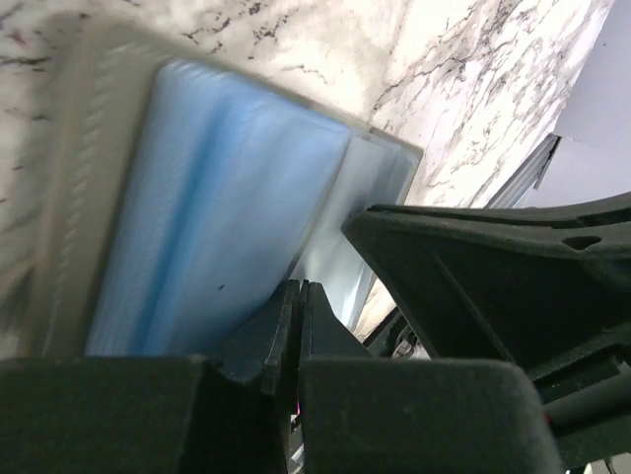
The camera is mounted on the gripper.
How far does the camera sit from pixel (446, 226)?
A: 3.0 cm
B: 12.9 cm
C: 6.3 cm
B: 12.9 cm

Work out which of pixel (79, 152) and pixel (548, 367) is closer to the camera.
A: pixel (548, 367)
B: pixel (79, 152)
B: pixel (79, 152)

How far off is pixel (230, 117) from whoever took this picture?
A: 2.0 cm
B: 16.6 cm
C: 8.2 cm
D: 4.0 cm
C: 8.2 cm

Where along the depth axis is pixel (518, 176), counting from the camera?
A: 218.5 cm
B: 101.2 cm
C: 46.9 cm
C: 46.9 cm

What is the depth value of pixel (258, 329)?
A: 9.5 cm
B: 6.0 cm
A: 9.5 cm

